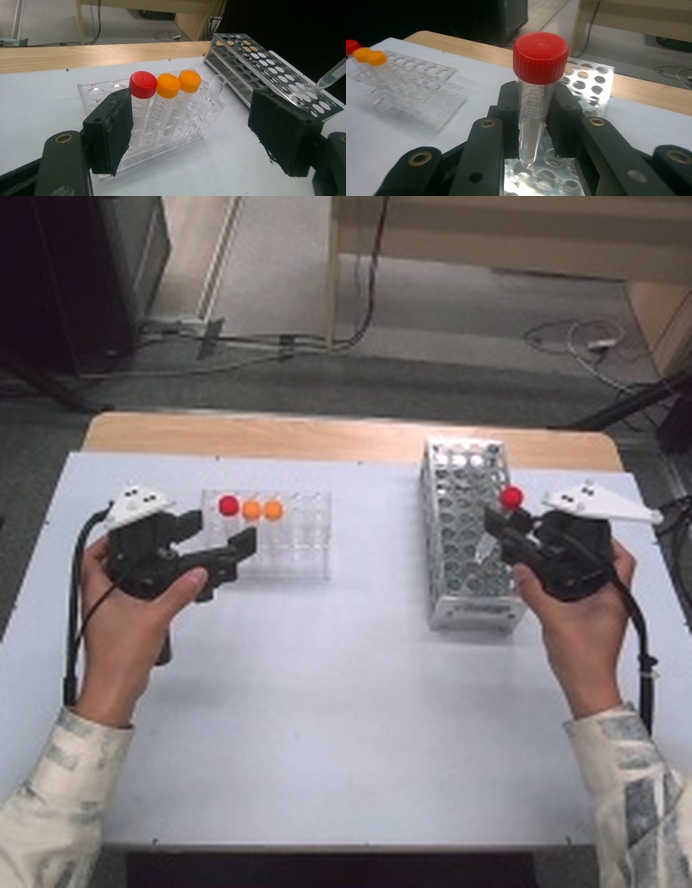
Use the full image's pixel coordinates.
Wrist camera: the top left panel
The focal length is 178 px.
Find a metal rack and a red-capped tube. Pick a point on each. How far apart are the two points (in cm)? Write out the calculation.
Metal rack: pixel (262, 61), depth ~ 33.7 cm
Red-capped tube: pixel (143, 84), depth ~ 13.1 cm
Gap in the image plane ~ 20.2 cm
Depth gap = 33.7 - 13.1 = 20.6 cm
Straight-line distance = sqrt(gap in the image plane**2 + depth gap**2) = sqrt(20.2**2 + 20.6**2) = 28.9 cm
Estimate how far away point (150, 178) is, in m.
0.210
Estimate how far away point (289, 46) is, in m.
1.064
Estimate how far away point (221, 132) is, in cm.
28.8
